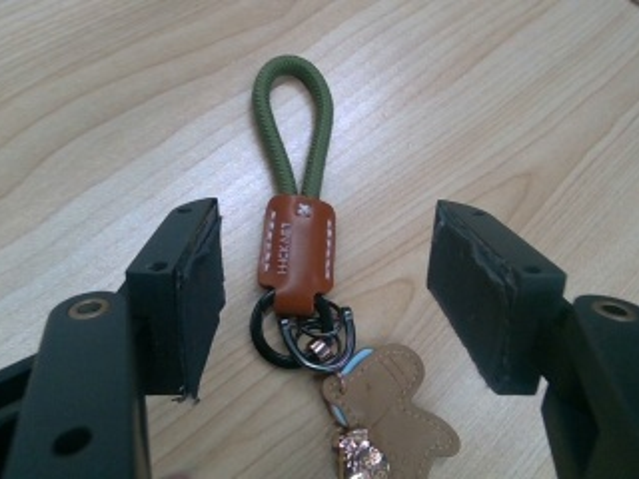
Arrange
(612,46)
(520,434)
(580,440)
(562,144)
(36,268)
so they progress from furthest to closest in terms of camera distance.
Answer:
(612,46), (562,144), (520,434), (36,268), (580,440)

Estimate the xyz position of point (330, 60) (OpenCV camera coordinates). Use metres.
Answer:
(0.005, -0.078, 0.189)

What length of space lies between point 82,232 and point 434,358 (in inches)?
5.12

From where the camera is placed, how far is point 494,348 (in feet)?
0.282

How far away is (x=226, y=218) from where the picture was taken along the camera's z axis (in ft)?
0.511

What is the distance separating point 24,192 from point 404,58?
0.539ft

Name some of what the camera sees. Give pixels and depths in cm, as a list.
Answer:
- small tan figure charm (390, 414): 14.2 cm

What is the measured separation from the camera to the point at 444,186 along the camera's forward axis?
0.598ft

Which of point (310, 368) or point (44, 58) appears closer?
point (310, 368)

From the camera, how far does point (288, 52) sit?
0.185 m

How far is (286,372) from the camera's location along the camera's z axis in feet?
0.472

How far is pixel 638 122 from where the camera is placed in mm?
222

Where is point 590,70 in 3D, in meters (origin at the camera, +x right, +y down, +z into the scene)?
(0.138, -0.086, 0.226)

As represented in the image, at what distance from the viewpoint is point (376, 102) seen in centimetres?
18.8

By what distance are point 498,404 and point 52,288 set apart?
158 mm

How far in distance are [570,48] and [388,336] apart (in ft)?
0.603

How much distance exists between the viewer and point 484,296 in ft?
0.292
